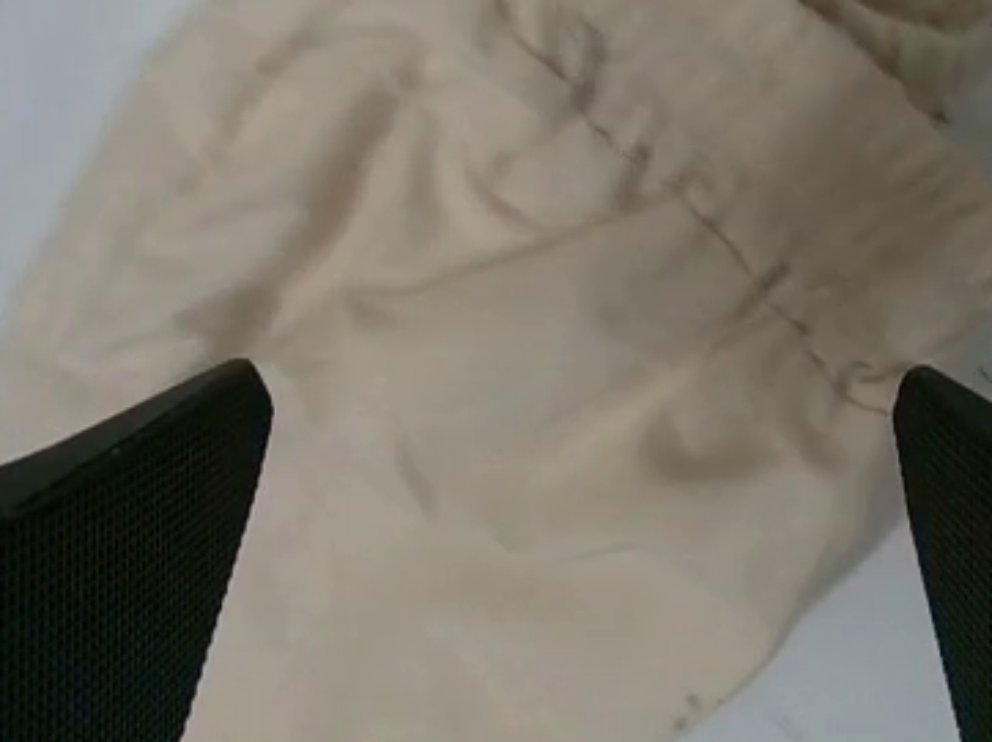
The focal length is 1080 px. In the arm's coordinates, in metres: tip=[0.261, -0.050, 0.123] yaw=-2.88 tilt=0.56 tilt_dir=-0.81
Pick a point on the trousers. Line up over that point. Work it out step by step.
Trousers: pixel (568, 198)
Going straight down, the gripper lands at: (720, 184)
Gap right in the image: about -0.034 m
Gap up in the image: about -0.006 m
Image right, in the arm's axes = (cos(yaw), sin(yaw)) = (cos(-2.88), sin(-2.88)) = (-0.966, -0.259)
Image up, in the arm's axes = (-sin(yaw), cos(yaw)) = (0.259, -0.966)
Move = gap right * image right + gap up * image up = -0.034 * (-0.966, -0.259) + (-0.006) * (0.259, -0.966) = (0.031, 0.015) m
Goal = tip + move = (0.261, -0.050) + (0.031, 0.015) = (0.292, -0.035) m
Length of the move = sqrt(0.031^2 + 0.015^2) = 0.034 m
Lined up before the move (within 0.02 m)? 0.034 >= 0.02, so no
